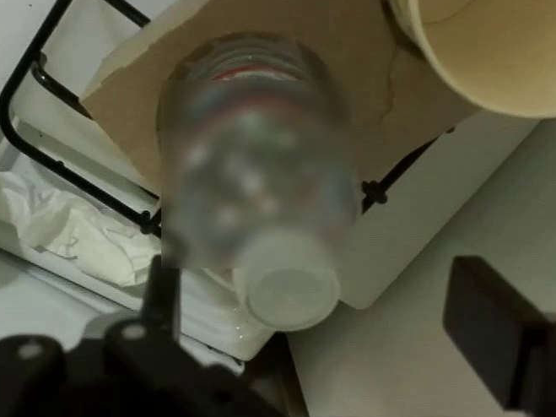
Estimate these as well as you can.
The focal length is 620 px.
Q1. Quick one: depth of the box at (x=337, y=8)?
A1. 25.5 centimetres from the camera.

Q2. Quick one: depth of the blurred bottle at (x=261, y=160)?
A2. 18.7 centimetres from the camera.

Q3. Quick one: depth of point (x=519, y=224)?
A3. 41.3 centimetres from the camera.

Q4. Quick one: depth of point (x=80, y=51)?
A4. 35.0 centimetres from the camera.

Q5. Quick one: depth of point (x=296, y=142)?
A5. 19.3 centimetres from the camera.

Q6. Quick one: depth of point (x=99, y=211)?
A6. 40.3 centimetres from the camera.

